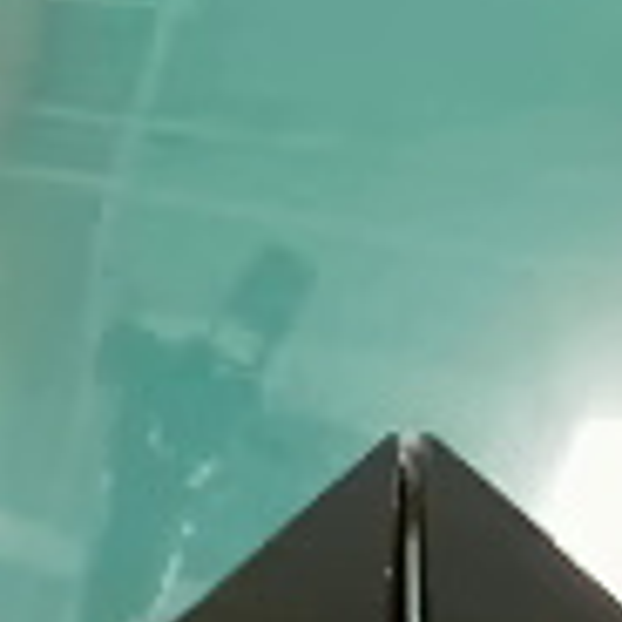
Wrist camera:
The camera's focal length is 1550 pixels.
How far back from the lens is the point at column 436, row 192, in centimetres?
~55.3 centimetres.
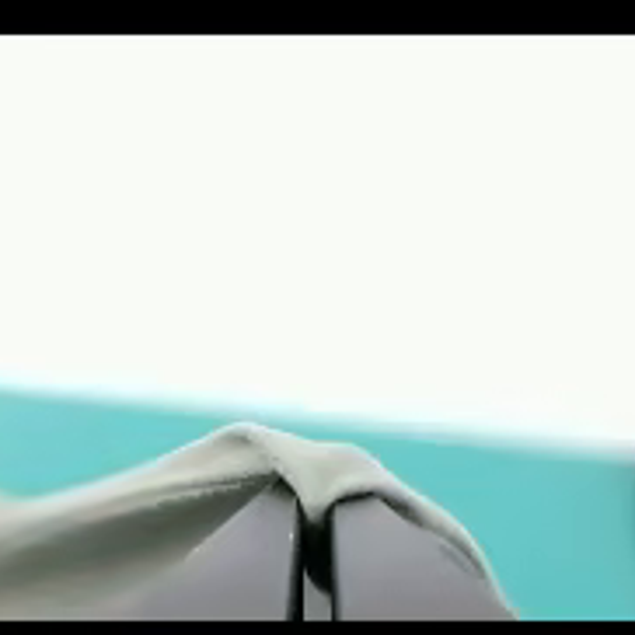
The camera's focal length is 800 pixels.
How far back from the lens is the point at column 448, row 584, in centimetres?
~11.0 centimetres.
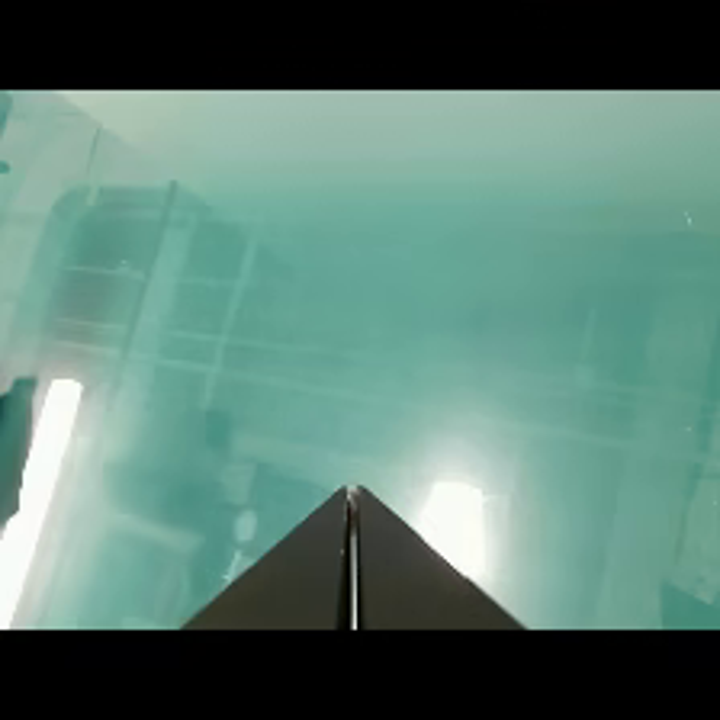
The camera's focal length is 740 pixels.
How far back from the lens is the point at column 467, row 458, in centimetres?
~50.2 centimetres.
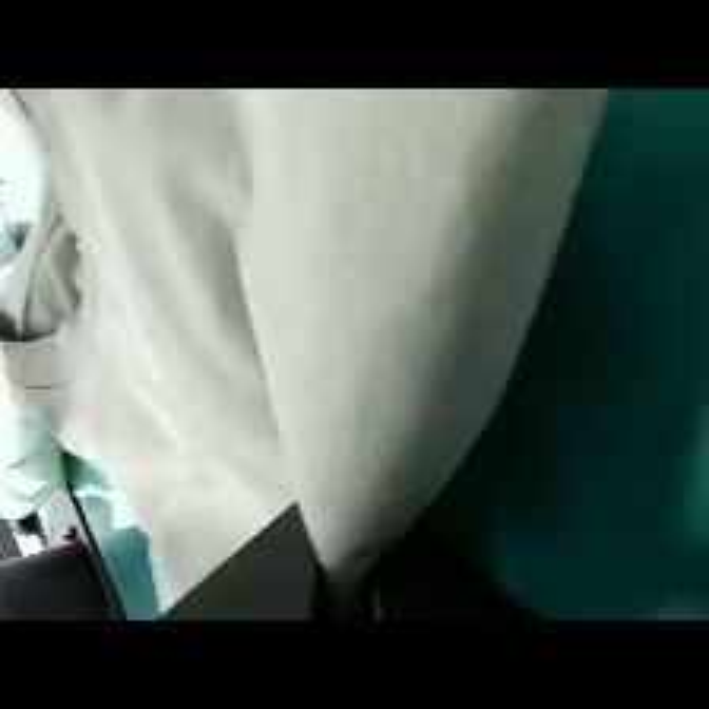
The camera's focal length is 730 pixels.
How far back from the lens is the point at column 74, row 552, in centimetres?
~54.7 centimetres.
